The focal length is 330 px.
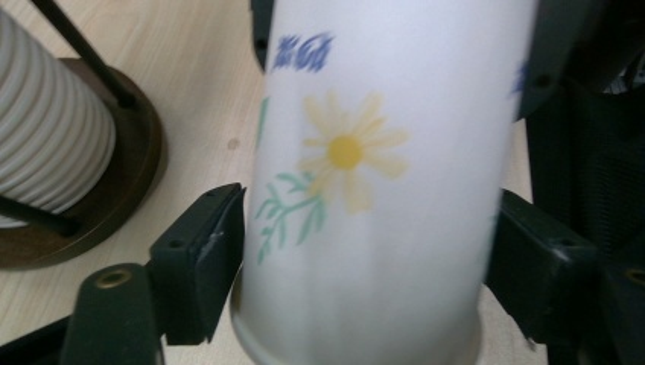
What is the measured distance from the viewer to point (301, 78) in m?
0.057

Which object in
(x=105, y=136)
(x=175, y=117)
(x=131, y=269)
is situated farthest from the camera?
(x=175, y=117)

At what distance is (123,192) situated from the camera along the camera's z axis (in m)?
0.145

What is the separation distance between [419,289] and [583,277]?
0.034m

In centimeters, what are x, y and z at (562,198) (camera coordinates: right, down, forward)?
(13.8, 0.9, 18.9)

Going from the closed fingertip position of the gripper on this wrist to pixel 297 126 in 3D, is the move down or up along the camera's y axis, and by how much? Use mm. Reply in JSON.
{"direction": "up", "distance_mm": 17}

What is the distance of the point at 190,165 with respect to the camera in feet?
0.535

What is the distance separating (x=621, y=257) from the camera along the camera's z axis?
0.169 meters

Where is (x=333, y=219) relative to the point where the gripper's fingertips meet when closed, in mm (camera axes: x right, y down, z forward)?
(-8, -2, -61)

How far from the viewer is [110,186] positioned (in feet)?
0.476

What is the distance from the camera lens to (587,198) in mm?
184

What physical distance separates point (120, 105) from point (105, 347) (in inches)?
5.42

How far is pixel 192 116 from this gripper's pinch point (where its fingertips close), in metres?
0.108

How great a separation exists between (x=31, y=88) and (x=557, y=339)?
0.165 meters

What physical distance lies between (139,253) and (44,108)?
67 millimetres

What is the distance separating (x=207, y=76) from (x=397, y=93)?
0.161 metres

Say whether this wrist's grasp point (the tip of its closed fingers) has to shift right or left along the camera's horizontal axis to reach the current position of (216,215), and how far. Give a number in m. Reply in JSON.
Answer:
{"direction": "left", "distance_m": 0.037}

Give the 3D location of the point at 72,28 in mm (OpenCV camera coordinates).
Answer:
(-92, -57, 121)

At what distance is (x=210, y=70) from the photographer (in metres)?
0.186

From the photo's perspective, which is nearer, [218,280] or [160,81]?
[218,280]

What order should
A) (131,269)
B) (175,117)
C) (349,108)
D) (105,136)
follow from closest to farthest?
(349,108)
(131,269)
(105,136)
(175,117)

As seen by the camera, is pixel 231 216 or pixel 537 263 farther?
pixel 231 216

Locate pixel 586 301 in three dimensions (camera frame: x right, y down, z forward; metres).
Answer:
(0.053, 0.024, 0.066)

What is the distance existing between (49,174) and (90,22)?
0.126m

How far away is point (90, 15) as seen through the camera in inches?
7.88

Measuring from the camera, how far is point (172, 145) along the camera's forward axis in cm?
16.7
